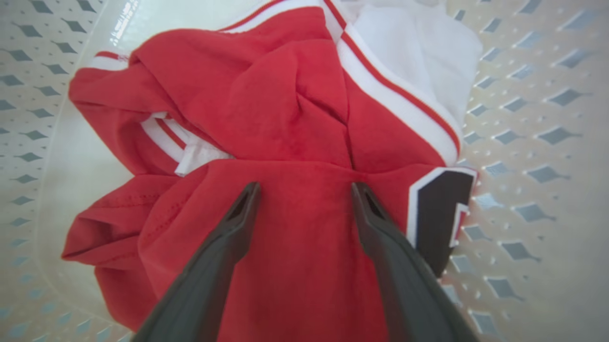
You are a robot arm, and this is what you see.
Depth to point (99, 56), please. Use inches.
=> 4.9 in
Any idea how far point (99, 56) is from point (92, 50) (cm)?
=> 0.4 cm
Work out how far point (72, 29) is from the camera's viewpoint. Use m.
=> 0.108 m
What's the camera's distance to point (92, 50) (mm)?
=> 120 mm
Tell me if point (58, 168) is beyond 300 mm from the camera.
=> No
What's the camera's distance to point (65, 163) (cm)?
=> 12.9 cm
